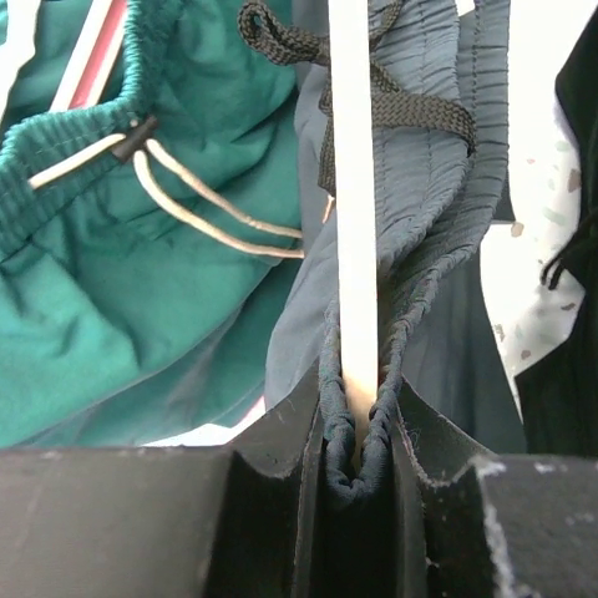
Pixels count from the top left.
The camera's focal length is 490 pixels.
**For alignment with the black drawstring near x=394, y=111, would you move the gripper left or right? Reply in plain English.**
With the gripper as reference, the black drawstring near x=394, y=111 sits to the right.

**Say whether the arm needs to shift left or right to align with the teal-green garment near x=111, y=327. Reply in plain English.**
Horizontally, the teal-green garment is offset from the gripper to the left.

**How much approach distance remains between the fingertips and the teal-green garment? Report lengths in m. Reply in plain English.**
Along the gripper's pointing direction, the teal-green garment lies ahead of the fingertips by 0.060 m.

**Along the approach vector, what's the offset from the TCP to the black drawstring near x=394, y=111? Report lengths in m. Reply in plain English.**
In the gripper's forward direction, the gap from the tips to the black drawstring near x=394, y=111 measures 0.059 m.

